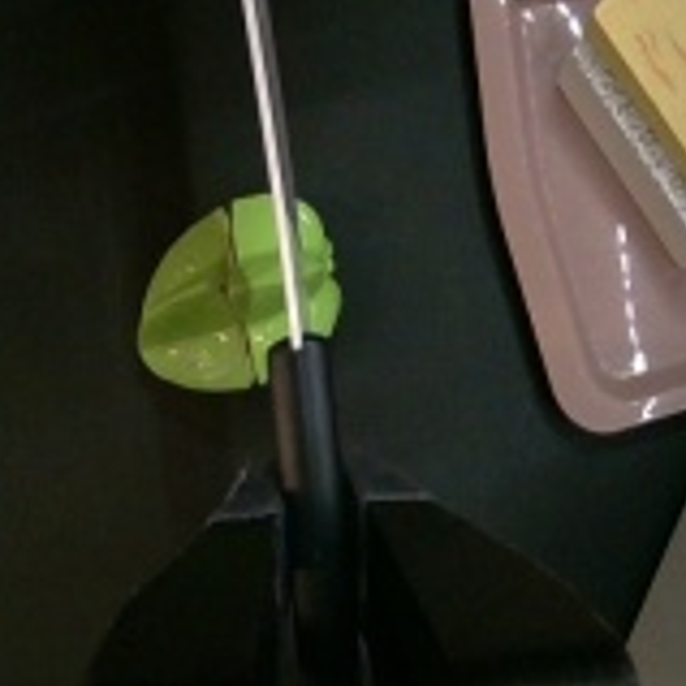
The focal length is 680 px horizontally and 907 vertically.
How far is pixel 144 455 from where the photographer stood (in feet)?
0.79

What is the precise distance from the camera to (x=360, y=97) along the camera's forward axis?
253 millimetres

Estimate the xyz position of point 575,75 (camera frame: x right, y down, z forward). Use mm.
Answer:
(76, -66, 237)

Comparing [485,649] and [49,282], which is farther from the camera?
[49,282]

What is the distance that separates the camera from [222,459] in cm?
24.0

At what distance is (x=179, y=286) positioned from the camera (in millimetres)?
225

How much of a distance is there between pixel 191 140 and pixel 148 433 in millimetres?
84

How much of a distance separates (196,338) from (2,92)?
0.392 ft

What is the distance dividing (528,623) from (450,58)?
0.20 meters

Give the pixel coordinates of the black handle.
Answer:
(295, 377)

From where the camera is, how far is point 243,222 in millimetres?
221

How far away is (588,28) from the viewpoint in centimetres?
22.8

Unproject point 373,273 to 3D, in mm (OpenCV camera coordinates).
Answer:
(10, -18, 246)

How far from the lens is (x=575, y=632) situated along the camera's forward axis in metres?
0.08

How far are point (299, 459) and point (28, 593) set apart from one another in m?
0.18

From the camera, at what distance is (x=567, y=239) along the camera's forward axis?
0.24m

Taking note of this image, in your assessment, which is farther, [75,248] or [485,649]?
[75,248]
